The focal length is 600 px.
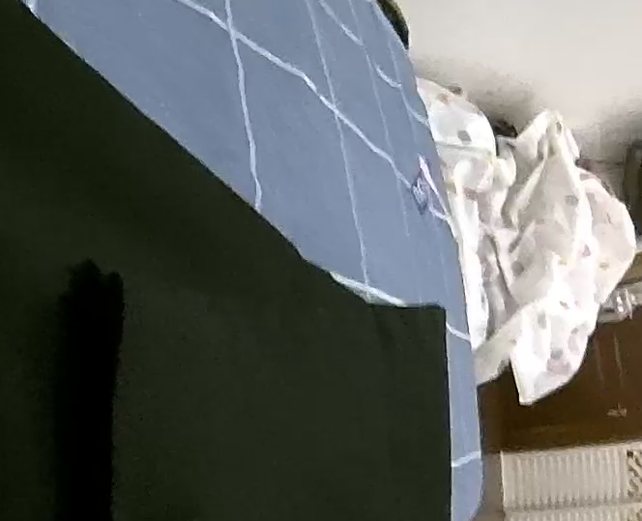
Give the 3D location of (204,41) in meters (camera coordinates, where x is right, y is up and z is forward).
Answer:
(-0.048, 0.106, 0.266)

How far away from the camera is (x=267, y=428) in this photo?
0.205 m

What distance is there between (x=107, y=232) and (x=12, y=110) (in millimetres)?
42

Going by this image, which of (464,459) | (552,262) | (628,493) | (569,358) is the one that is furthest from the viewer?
(628,493)

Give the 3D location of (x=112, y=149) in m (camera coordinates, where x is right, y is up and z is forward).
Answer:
(-0.056, 0.033, 0.158)

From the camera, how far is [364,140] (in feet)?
1.477

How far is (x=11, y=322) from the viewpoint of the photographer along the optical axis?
11.7cm

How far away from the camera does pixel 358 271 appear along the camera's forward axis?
36.6 cm

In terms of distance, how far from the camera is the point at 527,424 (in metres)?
3.862

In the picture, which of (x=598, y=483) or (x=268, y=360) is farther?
(x=598, y=483)

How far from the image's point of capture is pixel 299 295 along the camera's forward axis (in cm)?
24.9

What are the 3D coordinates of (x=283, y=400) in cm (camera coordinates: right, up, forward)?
(-1.4, -5.3, 21.9)

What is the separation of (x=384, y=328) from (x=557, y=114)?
103.8 cm

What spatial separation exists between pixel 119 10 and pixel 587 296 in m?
1.192

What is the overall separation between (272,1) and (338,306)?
0.208m

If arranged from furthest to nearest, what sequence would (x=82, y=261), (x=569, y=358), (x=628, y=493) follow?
(x=628, y=493) > (x=569, y=358) > (x=82, y=261)

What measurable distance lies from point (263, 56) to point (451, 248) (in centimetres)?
39.1

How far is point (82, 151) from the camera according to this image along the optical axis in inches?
5.79

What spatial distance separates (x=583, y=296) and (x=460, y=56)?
53.5 cm

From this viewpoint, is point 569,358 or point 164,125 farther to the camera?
point 569,358

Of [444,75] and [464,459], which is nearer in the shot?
[464,459]

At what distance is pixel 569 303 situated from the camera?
1.116 metres

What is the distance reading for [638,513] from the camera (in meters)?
3.311
